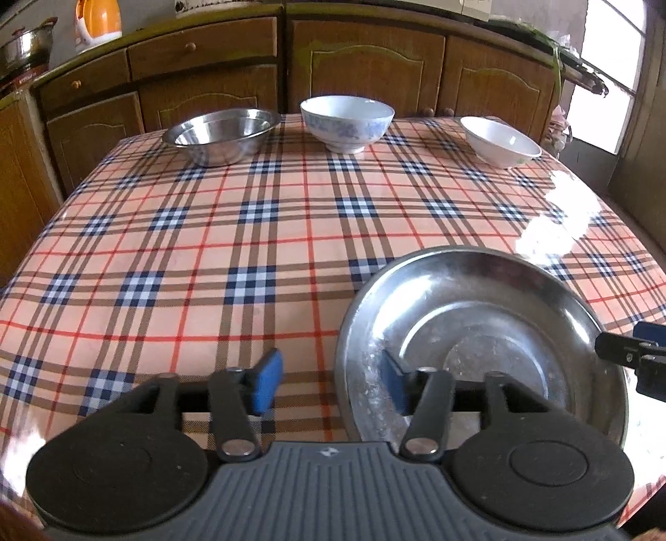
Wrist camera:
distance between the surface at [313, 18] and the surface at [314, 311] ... 0.67 m
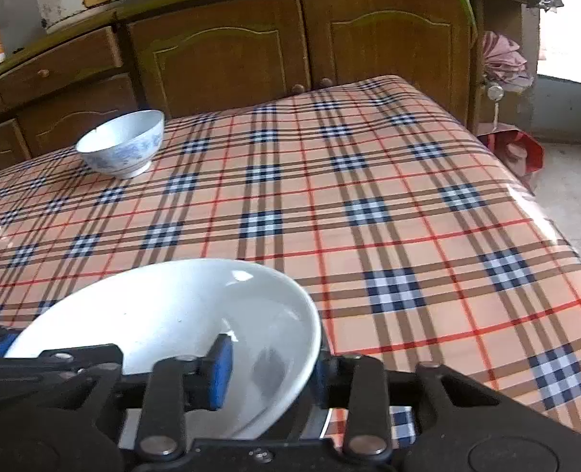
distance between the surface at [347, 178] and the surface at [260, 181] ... 0.10 m
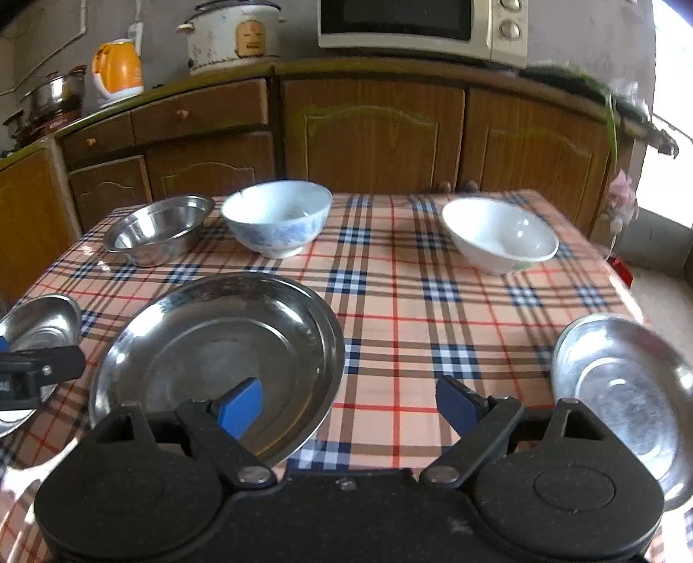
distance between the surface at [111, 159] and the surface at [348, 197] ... 0.70 m
